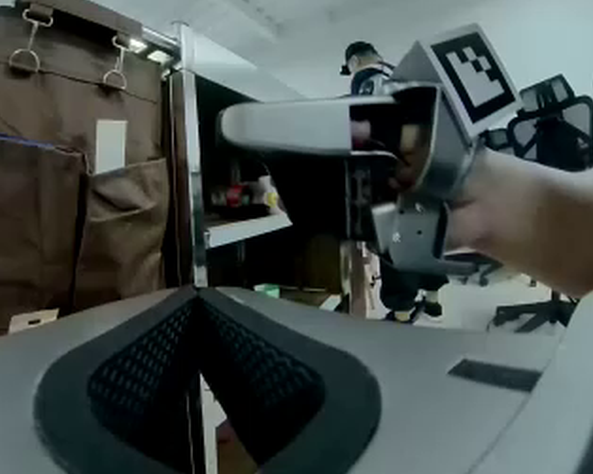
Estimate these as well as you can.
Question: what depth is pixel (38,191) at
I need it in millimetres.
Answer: roughly 173 mm

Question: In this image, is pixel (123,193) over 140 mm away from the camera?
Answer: yes

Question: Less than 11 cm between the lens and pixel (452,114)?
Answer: no

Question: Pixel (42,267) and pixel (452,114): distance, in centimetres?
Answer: roughly 33.2 cm

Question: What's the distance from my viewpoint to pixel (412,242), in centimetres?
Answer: roughly 17.8 cm

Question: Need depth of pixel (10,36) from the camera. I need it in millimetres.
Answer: roughly 129 mm

